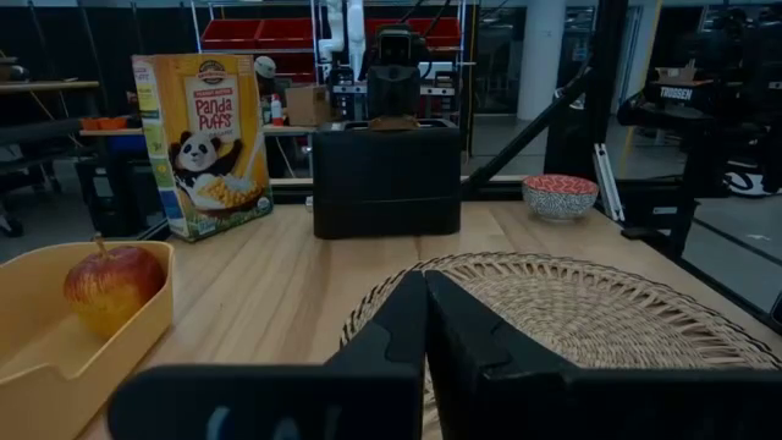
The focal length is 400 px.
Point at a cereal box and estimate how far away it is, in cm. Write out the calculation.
Position in the image: (197, 89)
Edge pixels: (191, 55), (218, 230)
Span in pixels = sqrt((218 - 191)**2 + (230 - 55)**2) = 177 px
Actual span ~ 25.6 cm
Depth = focal length * actual span / span in pixels = 400 * 25.6 / 177 = 57.9 cm
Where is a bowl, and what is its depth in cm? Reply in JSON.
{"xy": [560, 196], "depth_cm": 62.2}
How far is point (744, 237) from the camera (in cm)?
279.9
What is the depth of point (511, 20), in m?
5.033
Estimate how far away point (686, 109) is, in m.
0.803
